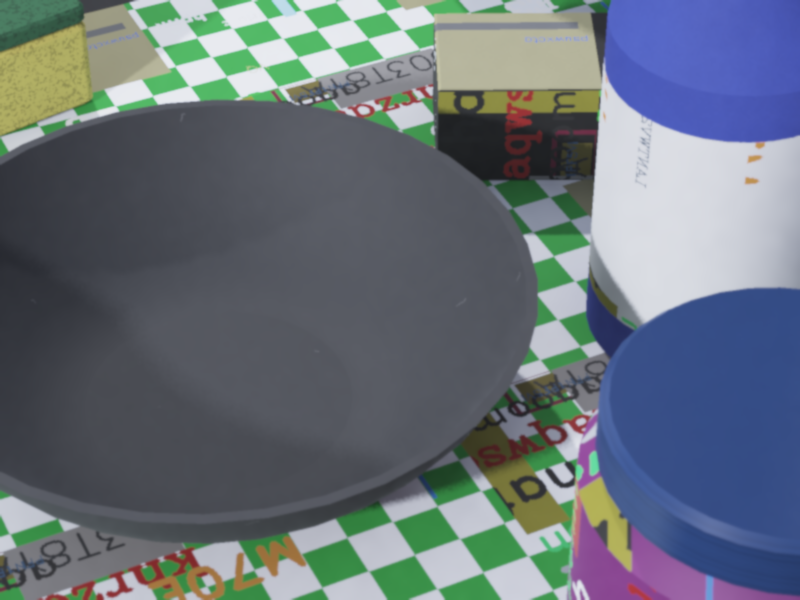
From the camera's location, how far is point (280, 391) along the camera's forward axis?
1.900 ft

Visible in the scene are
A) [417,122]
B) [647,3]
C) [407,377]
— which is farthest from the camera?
[417,122]

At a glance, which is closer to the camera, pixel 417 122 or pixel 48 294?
pixel 48 294

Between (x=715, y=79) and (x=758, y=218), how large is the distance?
0.043 m

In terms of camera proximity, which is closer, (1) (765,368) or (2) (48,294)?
(1) (765,368)

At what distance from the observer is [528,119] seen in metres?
0.642

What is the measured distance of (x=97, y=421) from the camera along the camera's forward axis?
570mm

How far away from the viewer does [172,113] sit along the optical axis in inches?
24.12

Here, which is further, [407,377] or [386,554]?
[407,377]

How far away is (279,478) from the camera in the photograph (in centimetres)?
55.4

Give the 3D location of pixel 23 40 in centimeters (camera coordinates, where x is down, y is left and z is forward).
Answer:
(-7.8, 11.4, 65.7)

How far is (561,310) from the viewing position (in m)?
0.611

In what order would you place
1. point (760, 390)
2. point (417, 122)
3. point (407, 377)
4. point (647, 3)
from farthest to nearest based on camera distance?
point (417, 122), point (407, 377), point (647, 3), point (760, 390)

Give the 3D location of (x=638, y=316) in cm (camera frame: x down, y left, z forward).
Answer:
(0.4, -6.3, 57.8)

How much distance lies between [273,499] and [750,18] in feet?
0.548

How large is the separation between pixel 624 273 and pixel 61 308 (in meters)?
0.154

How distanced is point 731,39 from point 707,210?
0.047 m

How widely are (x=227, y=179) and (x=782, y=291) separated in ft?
0.687

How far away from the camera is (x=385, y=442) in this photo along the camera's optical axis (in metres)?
0.560

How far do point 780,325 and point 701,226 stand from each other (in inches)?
4.19

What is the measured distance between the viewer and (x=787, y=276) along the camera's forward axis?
0.565 metres

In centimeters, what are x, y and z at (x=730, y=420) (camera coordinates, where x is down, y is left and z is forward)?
(2.3, -6.4, 42.4)

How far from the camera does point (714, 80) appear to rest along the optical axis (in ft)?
1.718
